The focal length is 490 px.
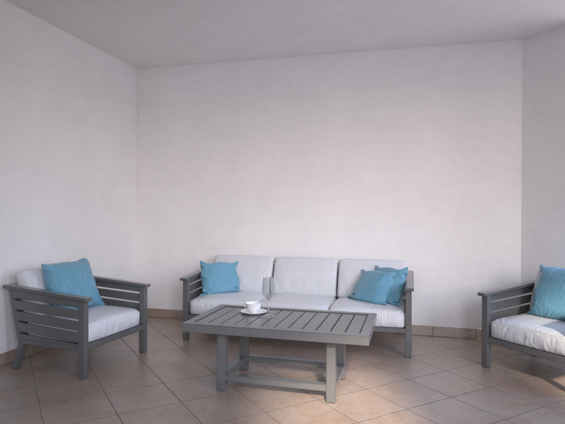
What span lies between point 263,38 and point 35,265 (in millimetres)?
2928

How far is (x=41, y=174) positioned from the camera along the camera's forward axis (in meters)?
4.27

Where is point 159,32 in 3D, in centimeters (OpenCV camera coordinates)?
(-115, -167, 458)

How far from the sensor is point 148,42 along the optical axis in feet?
15.9

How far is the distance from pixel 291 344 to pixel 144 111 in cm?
316

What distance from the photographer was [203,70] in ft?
18.1

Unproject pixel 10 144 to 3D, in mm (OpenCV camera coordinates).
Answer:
(-2193, -544, 3941)

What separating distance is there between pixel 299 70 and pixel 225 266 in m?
2.23

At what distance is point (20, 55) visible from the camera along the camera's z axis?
4041mm

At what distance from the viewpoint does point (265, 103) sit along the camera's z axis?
5336 mm

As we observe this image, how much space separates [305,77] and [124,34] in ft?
6.10

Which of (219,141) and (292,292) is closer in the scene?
(292,292)

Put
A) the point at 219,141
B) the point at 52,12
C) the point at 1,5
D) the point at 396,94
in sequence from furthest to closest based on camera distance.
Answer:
the point at 219,141, the point at 396,94, the point at 52,12, the point at 1,5

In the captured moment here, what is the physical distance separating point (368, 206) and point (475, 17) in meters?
1.98

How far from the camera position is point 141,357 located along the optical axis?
13.5ft

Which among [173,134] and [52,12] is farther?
[173,134]

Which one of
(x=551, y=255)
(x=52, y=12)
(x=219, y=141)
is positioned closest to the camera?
(x=52, y=12)

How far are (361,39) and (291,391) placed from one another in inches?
129

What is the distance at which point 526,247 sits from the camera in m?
4.64

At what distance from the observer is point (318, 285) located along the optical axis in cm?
488

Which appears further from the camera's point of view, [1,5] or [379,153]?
[379,153]

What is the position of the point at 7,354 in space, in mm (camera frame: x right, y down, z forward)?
(-2209, 1146, 3930)

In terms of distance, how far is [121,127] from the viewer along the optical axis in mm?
5432
